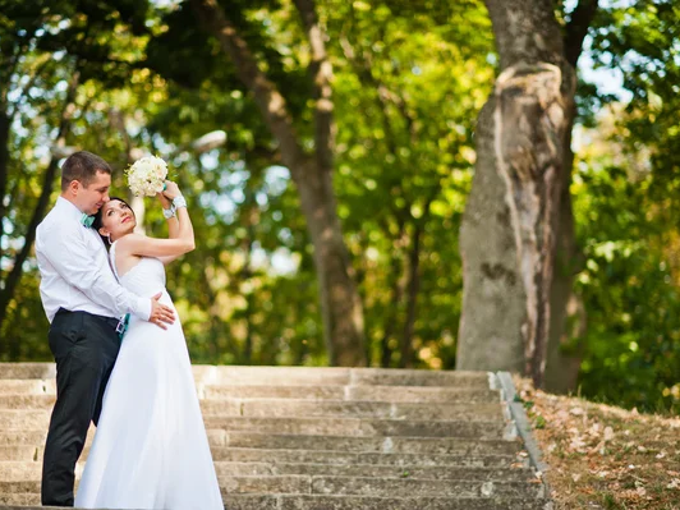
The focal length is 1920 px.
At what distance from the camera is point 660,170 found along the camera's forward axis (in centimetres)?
2681

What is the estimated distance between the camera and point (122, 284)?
37.7 ft

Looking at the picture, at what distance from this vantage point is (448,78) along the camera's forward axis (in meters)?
40.8

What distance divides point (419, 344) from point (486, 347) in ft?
81.0

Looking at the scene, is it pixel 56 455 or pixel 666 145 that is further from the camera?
pixel 666 145

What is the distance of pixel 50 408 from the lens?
15.6 m

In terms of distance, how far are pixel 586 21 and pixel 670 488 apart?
1147 cm

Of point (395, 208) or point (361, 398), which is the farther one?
point (395, 208)

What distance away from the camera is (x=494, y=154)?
1990 cm

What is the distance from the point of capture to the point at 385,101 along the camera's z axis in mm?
41782

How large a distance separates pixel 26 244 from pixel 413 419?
17.0 metres

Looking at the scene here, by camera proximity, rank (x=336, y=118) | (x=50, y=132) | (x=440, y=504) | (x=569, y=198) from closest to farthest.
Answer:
(x=440, y=504) < (x=569, y=198) < (x=50, y=132) < (x=336, y=118)

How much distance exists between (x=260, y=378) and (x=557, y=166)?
173 inches

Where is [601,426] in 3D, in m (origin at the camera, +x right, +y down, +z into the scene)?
(2.14, 1.40, 15.78)

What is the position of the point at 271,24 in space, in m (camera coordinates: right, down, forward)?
(-1.33, -4.47, 37.40)

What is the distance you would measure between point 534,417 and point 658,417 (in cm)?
134

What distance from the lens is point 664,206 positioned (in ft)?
132

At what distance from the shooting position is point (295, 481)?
541 inches

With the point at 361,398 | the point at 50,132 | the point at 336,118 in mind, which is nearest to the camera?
the point at 361,398

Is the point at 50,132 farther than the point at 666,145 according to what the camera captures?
Yes

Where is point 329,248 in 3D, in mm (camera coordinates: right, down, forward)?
(-162, -95, 28735)

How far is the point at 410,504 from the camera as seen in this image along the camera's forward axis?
42.8ft

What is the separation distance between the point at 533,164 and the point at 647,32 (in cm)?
391
